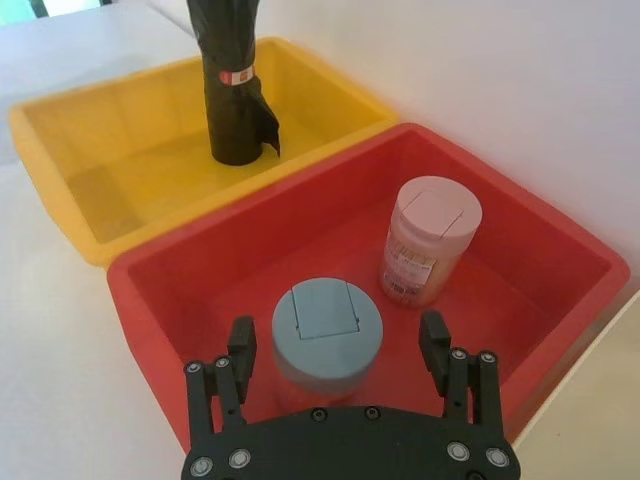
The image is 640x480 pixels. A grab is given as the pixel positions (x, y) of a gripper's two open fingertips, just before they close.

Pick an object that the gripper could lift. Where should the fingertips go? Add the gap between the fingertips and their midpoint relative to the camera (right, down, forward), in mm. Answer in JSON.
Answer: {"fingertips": [[374, 218], [481, 258]], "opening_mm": 71, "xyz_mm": [66, -1, 250]}

